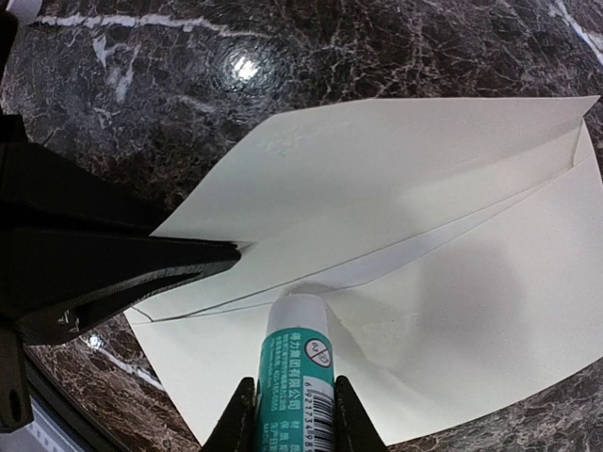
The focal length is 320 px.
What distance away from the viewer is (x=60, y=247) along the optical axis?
6.3 centimetres

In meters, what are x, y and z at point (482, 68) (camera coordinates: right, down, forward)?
(0.070, -0.058, 0.094)

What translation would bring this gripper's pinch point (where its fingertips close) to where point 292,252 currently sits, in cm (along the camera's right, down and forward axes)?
(0.0, -4.2, 2.4)

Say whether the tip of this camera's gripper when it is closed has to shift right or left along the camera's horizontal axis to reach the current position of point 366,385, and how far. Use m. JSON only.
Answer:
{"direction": "right", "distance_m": 0.031}

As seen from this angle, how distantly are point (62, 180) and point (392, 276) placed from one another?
110 mm

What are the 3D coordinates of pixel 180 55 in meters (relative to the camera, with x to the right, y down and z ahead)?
(-0.046, -0.071, 0.115)

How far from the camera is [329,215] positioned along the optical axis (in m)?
0.11

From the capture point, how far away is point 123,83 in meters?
0.12

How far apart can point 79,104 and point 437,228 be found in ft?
0.56

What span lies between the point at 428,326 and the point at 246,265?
7.4 cm

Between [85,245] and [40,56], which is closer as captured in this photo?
[85,245]

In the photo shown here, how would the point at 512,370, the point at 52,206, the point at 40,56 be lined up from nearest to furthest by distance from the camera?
1. the point at 52,206
2. the point at 512,370
3. the point at 40,56

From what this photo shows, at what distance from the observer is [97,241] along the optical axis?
0.07m

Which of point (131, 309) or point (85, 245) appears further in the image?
point (131, 309)

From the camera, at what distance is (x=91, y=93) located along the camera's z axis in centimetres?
12.6

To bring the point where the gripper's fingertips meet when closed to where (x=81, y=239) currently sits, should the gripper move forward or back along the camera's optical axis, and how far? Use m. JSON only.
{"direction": "back", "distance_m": 0.026}

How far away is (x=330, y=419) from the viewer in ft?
0.23

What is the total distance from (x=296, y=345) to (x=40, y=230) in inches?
2.93

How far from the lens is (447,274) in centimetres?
10.9

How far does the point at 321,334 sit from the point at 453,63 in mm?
104

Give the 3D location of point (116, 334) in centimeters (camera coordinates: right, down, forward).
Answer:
(-9.1, 5.6, 14.3)

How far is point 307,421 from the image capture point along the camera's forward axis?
68mm

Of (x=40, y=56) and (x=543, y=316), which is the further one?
(x=40, y=56)

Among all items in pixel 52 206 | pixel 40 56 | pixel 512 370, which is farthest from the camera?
pixel 40 56

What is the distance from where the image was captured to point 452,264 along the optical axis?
0.11 metres

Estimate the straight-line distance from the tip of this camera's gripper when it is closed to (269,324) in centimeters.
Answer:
2.3

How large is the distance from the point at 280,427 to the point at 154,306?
9.1cm
